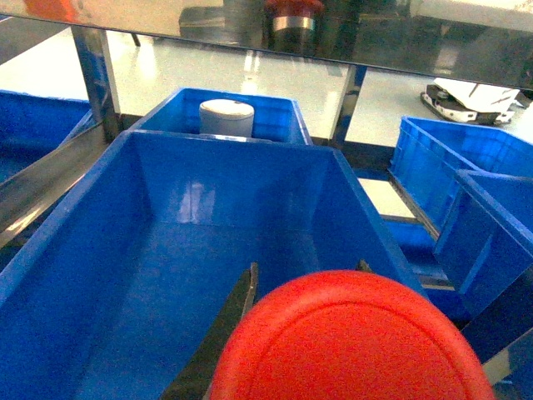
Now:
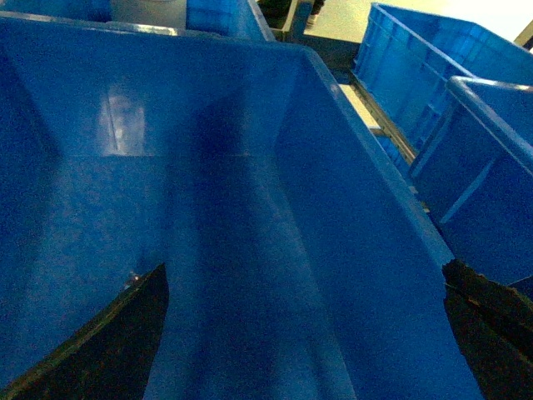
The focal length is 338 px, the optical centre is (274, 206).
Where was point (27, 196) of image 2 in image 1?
[130, 245]
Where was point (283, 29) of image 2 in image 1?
[328, 137]
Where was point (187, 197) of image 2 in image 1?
[240, 257]
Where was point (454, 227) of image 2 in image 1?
[471, 297]
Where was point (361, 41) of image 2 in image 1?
[395, 145]
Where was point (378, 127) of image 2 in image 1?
[413, 216]
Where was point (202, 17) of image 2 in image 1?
[264, 129]
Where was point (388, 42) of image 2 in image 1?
[416, 146]
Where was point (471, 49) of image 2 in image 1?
[499, 151]
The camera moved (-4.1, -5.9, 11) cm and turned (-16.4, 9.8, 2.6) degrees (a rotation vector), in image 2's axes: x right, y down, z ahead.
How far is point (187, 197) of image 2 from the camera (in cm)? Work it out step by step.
In image 1: (240, 257)
Lens distortion: small
Without the rotation = (240, 257) rotated by (16.4, -9.8, -2.6) degrees = (180, 162)
Shift in y = 162 − 197 = -35 px
Pixels from centre = 162 − 206 = -44 px
Depth = (focal length × move down − pixels from centre × move ahead) / shift = (338 × (-5.9) − (-44) × 11) / (-35) = (-1994.2 − (-484)) / (-35) = -1510.2 / (-35) = 43.1 cm
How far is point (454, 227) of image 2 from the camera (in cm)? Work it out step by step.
In image 1: (471, 297)
Lens distortion: small
Without the rotation = (471, 297) rotated by (16.4, -9.8, -2.6) degrees = (397, 188)
Shift in x = 397 − 454 = -57 px
Pixels from centre = 397 − 274 = 123 px
Depth = (focal length × move right − pixels from centre × move ahead) / shift = (338 × (-4.1) − 123 × 11) / (-57) = (-1385.8 − 1353) / (-57) = -2738.8 / (-57) = 48.0 cm
